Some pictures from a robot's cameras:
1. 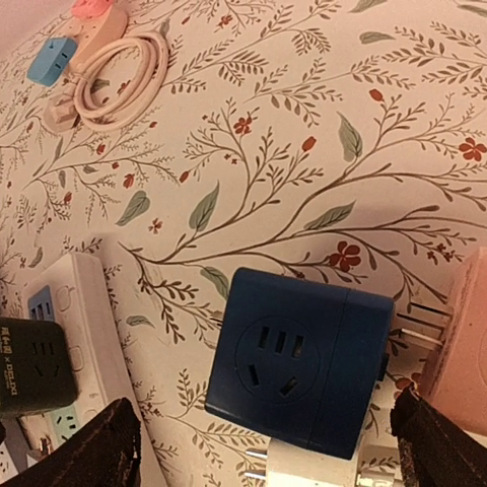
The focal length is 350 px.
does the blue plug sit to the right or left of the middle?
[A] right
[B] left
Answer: B
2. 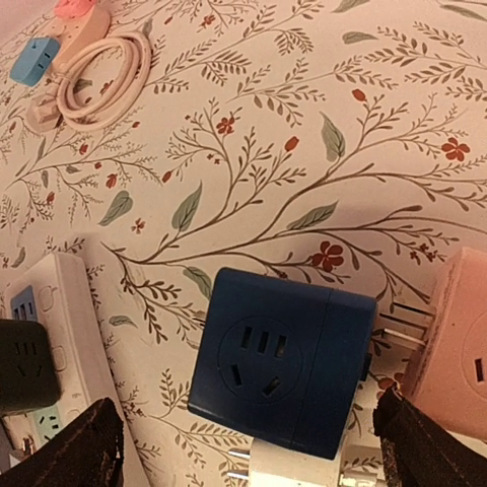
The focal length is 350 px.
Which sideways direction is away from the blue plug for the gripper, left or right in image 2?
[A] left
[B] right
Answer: B
